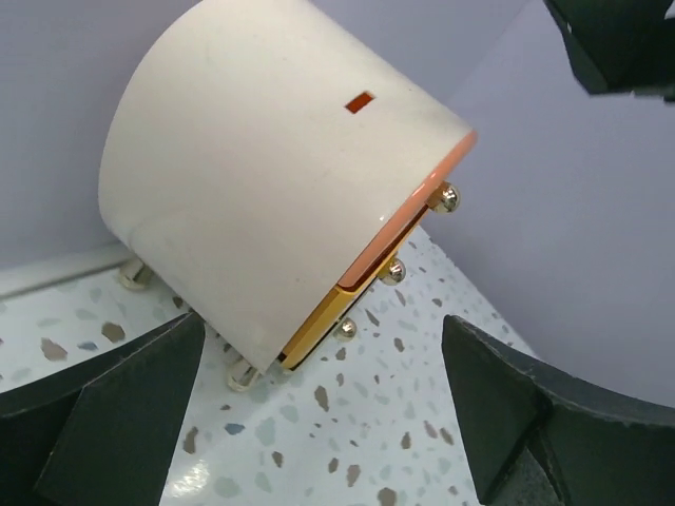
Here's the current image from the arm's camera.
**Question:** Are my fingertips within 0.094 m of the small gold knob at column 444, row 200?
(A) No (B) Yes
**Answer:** (A) No

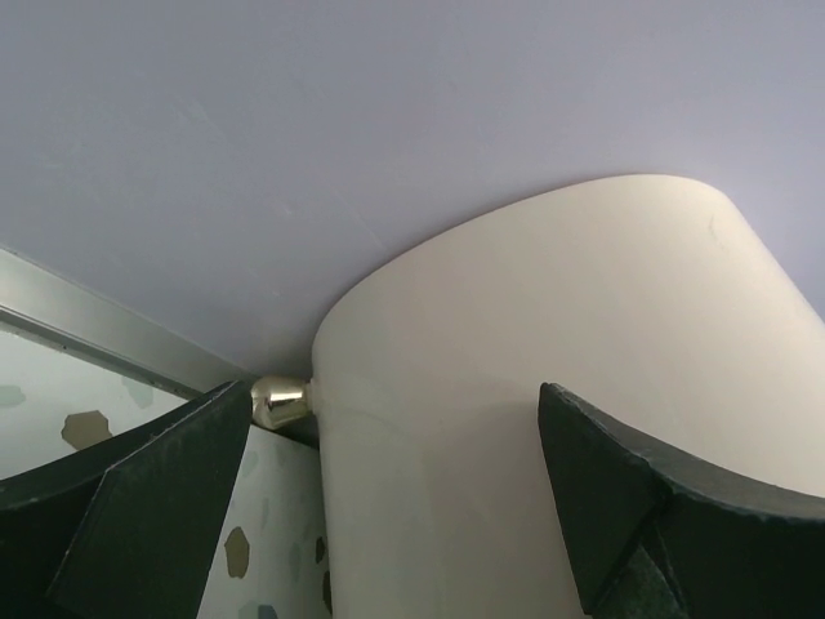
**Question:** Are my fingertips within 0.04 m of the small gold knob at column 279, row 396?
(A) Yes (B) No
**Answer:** (B) No

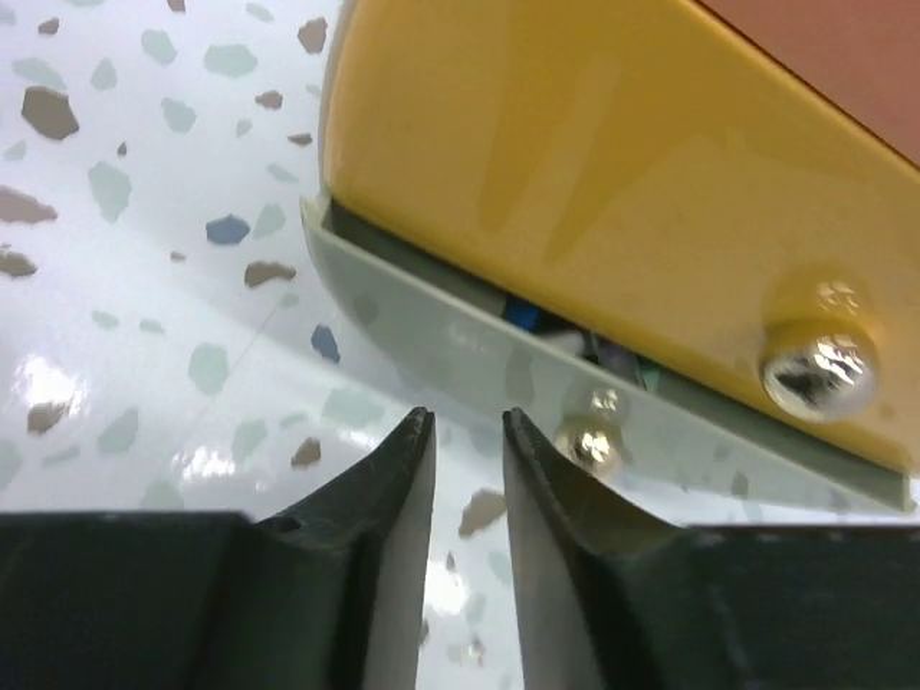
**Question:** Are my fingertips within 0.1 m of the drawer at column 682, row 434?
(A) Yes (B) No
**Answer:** (A) Yes

